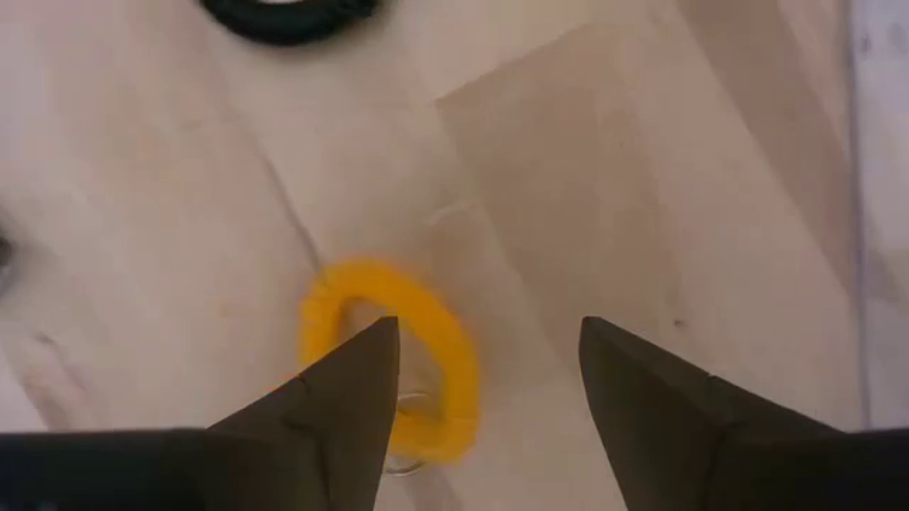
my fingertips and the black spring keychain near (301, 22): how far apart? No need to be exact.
Approximately 10cm.
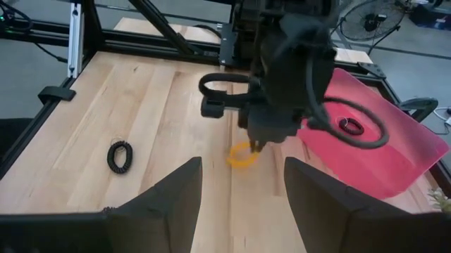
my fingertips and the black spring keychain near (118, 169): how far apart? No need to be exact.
Approximately 30cm.
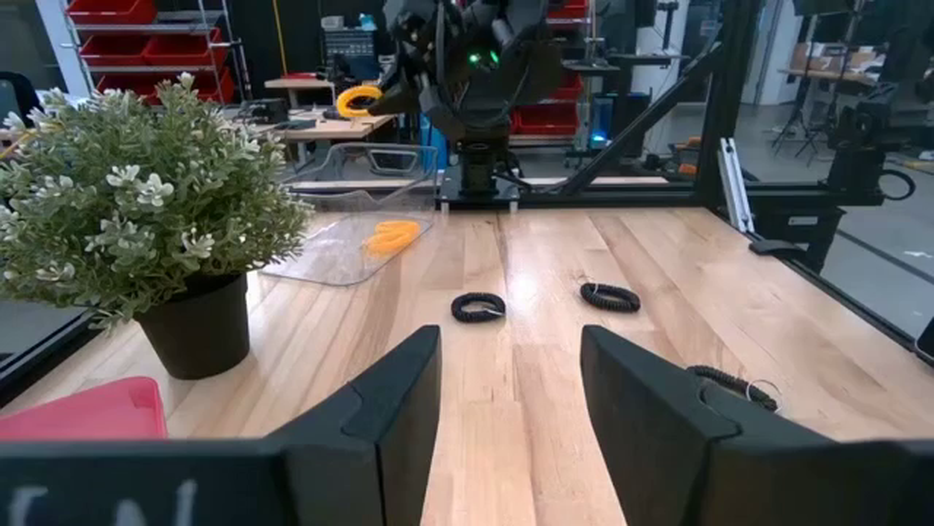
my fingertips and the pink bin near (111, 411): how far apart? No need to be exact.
Approximately 28cm.
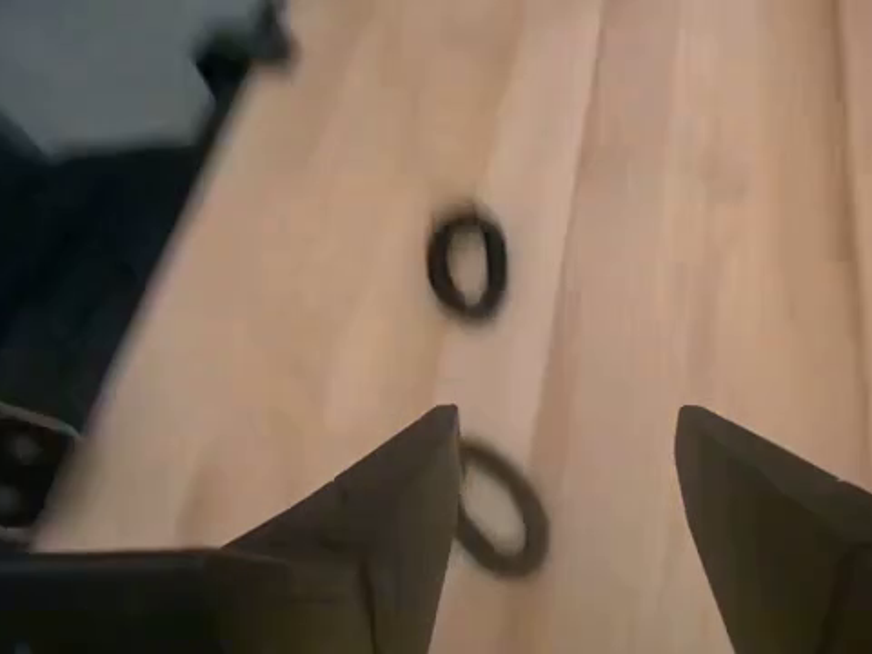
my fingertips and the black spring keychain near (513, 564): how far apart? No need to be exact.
Approximately 14cm.
